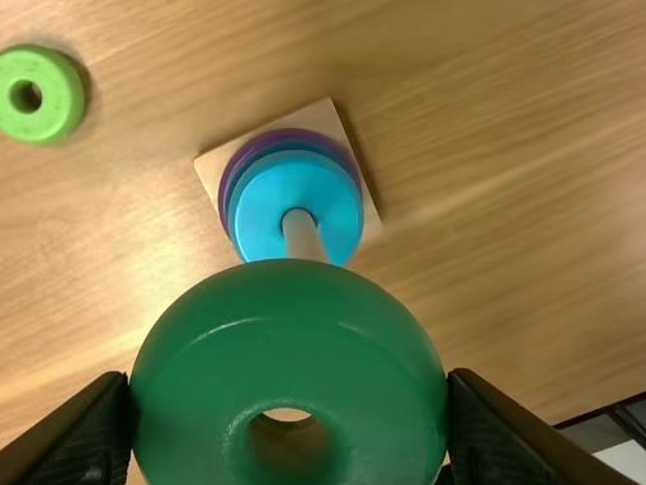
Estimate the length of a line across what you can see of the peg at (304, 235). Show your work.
True span ≈ 1.3 cm
Edges: (285, 239), (317, 234)
Span in the image = √((317 - 285)² + (239 - 234)²) = 32 px
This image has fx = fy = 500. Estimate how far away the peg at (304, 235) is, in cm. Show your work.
Depth = focal length × true span / span in the image = 500 × 1.3 / 32 = 20.3 cm
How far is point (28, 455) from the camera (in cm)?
6.2
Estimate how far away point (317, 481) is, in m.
0.085
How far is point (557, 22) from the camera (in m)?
0.280
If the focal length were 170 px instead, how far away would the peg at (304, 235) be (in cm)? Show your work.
Depth = focal length × true span / span in the image = 170 × 1.3 / 32 = 6.9 cm
